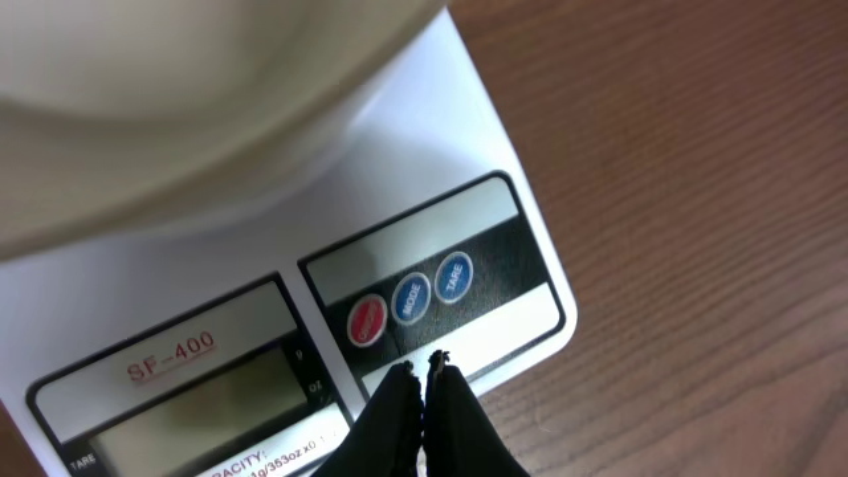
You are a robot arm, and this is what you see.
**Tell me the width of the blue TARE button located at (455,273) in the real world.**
11 mm

